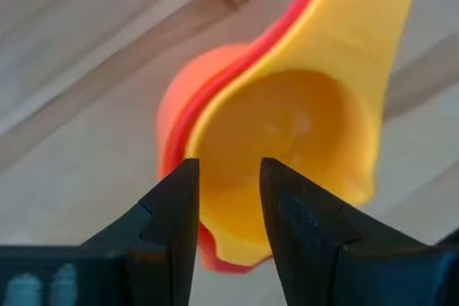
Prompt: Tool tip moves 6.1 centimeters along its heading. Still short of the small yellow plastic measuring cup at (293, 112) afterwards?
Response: Nope

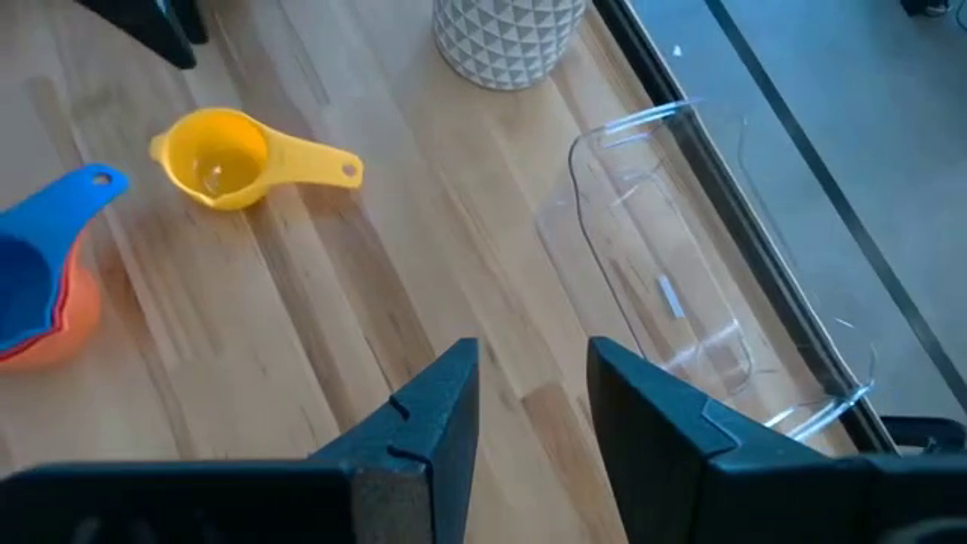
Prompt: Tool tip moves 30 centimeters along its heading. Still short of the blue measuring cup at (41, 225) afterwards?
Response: Nope

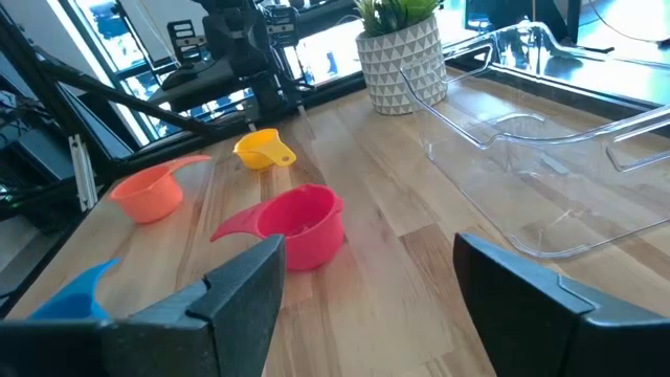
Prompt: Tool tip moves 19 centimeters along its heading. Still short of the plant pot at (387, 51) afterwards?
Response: Yep

